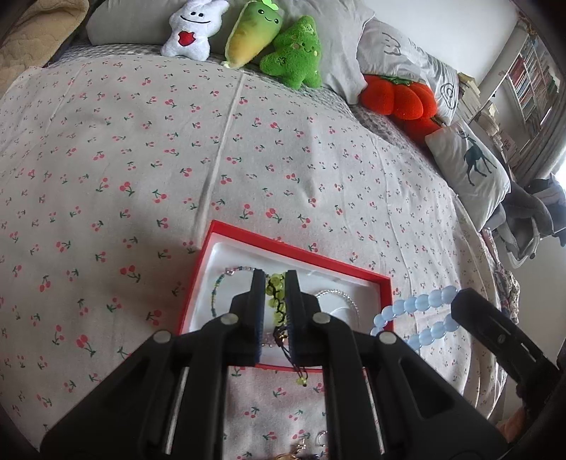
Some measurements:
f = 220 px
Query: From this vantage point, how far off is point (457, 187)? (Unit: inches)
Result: 22.3 in
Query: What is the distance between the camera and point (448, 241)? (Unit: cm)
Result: 40.5 cm
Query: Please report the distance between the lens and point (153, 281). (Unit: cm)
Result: 15.8 cm
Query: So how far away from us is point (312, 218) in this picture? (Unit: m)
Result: 0.252 m
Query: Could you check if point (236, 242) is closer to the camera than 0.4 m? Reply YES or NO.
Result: YES
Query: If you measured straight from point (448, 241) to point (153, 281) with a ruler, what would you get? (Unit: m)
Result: 0.583 m
